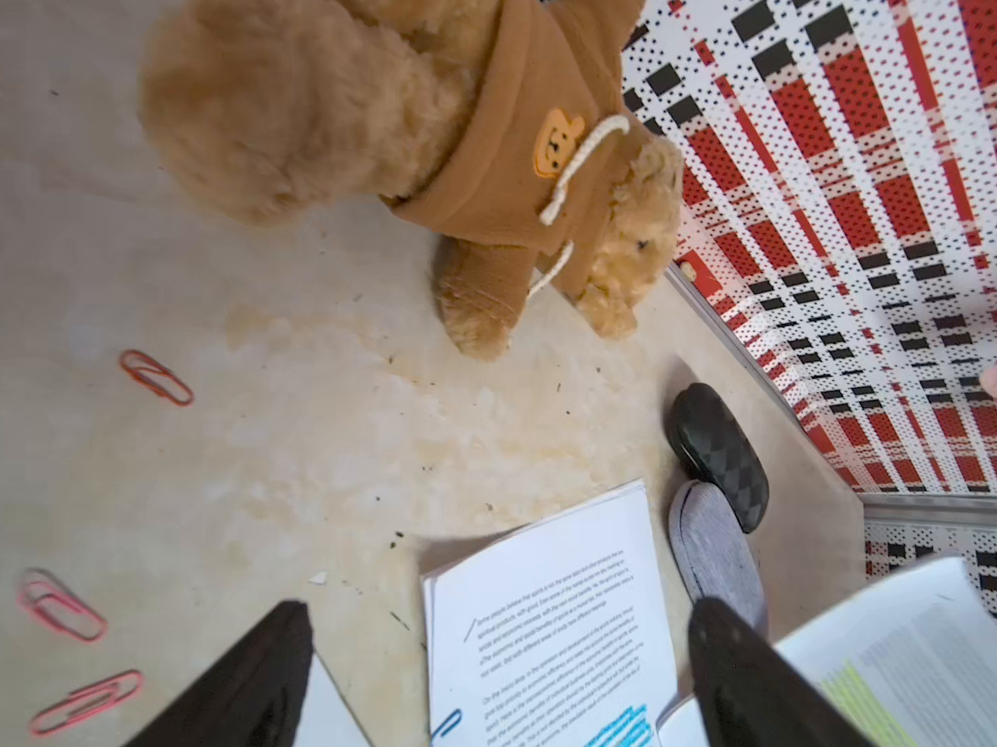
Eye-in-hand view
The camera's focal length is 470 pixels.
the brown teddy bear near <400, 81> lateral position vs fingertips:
left 35 mm
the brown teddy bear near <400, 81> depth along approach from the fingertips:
129 mm
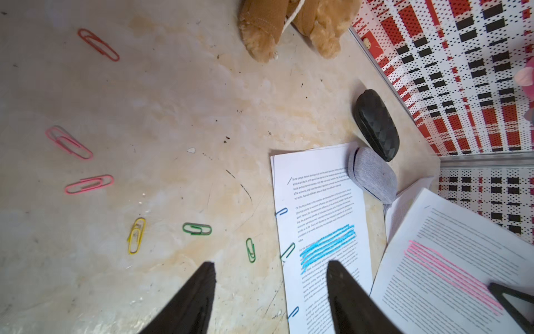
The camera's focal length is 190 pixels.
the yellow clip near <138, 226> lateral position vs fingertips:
left 115 mm
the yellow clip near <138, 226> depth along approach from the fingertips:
61 mm
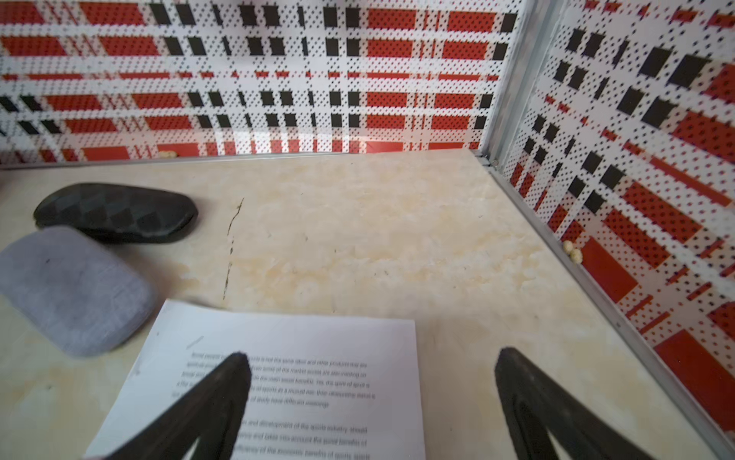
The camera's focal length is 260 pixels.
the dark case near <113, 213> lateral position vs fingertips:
left 271 mm
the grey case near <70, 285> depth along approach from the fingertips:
100 mm
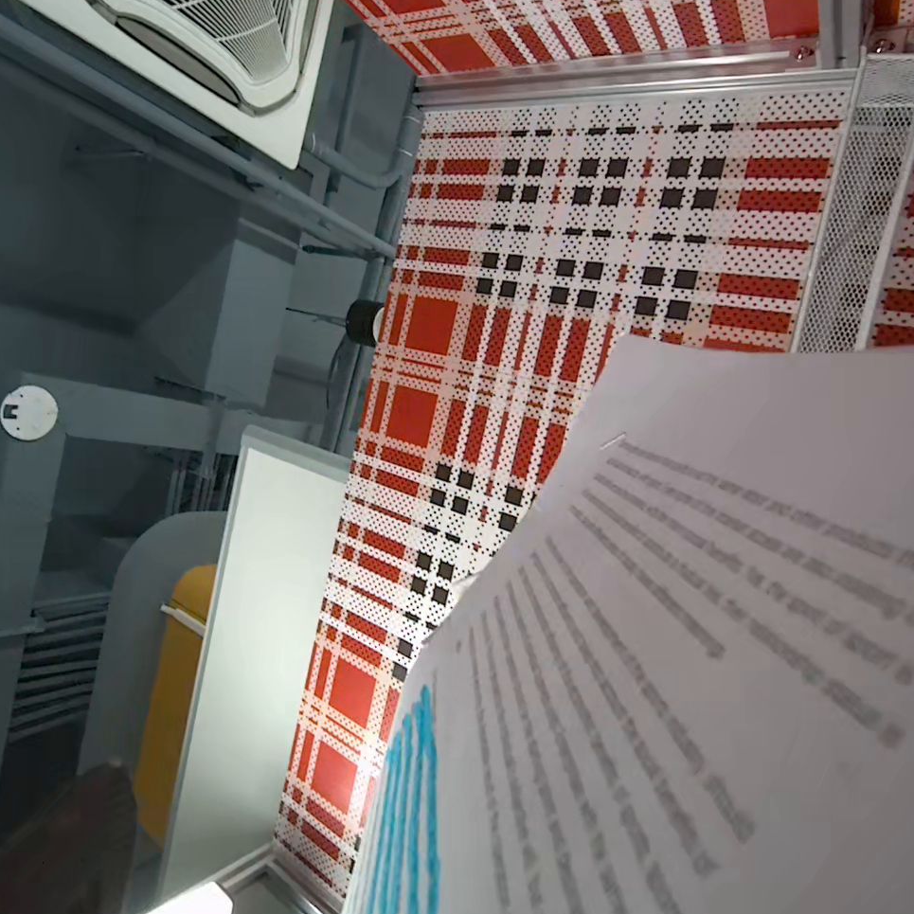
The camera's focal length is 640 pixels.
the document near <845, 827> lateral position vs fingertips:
right 29 mm
